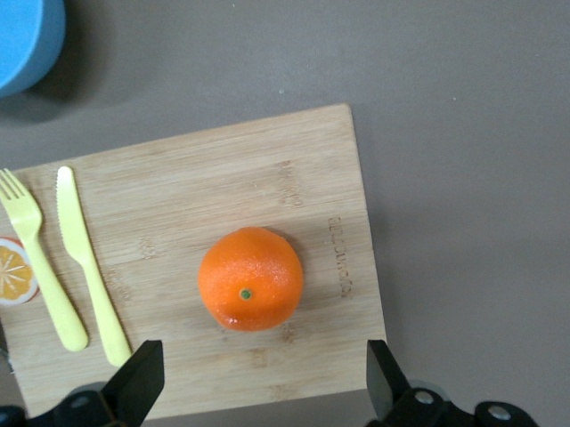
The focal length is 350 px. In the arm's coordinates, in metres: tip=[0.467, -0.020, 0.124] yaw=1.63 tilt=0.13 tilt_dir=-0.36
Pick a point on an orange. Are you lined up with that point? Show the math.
Orange: pixel (250, 275)
Where the gripper would land: (277, 289)
Error right in the image ≈ -0.017 m
Error up in the image ≈ 0.011 m
Image right, in the arm's axes = (cos(yaw), sin(yaw)) = (cos(1.63), sin(1.63)) = (-0.059, 0.998)
Image up, in the arm's axes = (-sin(yaw), cos(yaw)) = (-0.998, -0.059)
Move = error right · image right + error up · image up = -0.017 · (-0.059, 0.998) + 0.011 · (-0.998, -0.059) = (-0.010, -0.018) m
New position = tip + move = (0.467, -0.020) + (-0.010, -0.018) = (0.457, -0.038) m
Distance to move = √((-0.010)² + (-0.018)²) = 0.021 m
Lined up (within 0.02 m)? 0.021 ≥ 0.02, so no
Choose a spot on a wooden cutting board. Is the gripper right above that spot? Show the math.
Wooden cutting board: pixel (161, 199)
Where the gripper would land: (277, 289)
Error right in the image ≈ -0.096 m
Error up in the image ≈ 0.054 m
Image right, in the arm's axes = (cos(yaw), sin(yaw)) = (cos(1.63), sin(1.63)) = (-0.059, 0.998)
Image up, in the arm's axes = (-sin(yaw), cos(yaw)) = (-0.998, -0.059)
Move = error right · image right + error up · image up = -0.096 · (-0.059, 0.998) + 0.054 · (-0.998, -0.059) = (-0.048, -0.099) m
New position = tip + move = (0.467, -0.020) + (-0.048, -0.099) = (0.419, -0.119) m
Distance to move = √((-0.048)² + (-0.099)²) = 0.110 m
Lined up (within 0.02 m)? 0.110 ≥ 0.02, so no
